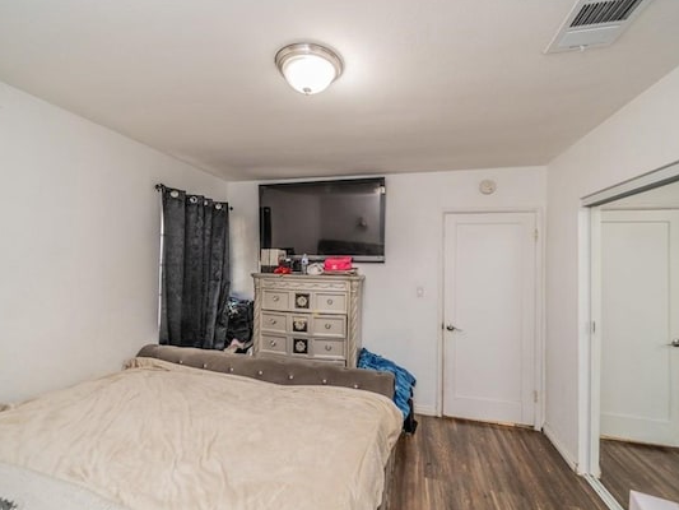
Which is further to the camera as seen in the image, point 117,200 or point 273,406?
point 117,200

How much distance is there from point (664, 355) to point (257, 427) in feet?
9.85

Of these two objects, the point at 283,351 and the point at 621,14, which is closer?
the point at 621,14

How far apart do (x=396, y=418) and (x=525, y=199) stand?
2408mm

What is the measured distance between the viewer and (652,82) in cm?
151

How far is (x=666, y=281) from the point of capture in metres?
2.29

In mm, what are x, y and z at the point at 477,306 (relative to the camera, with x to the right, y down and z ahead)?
(1392, 525, 3057)

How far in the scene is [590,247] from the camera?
2.22m

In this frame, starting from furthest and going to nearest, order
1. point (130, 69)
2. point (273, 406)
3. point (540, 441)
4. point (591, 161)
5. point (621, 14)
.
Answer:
point (540, 441)
point (591, 161)
point (273, 406)
point (130, 69)
point (621, 14)

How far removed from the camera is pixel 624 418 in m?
2.43

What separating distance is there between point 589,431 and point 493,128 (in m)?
2.28

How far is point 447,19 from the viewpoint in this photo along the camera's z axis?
1094 mm

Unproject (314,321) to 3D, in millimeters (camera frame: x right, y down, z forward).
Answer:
(-248, 635, 2828)

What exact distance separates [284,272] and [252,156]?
3.75 ft

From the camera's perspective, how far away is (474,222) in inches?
121

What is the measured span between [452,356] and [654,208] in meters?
2.01

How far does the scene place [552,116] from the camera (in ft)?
6.22

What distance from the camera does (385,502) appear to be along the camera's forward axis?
1.53 metres

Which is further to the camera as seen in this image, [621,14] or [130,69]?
[130,69]

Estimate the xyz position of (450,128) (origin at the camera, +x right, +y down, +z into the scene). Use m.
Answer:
(0.76, -0.87, 2.06)

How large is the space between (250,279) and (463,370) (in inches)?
99.5

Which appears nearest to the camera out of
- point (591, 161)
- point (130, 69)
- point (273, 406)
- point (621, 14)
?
point (621, 14)

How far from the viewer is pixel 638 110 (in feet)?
5.40
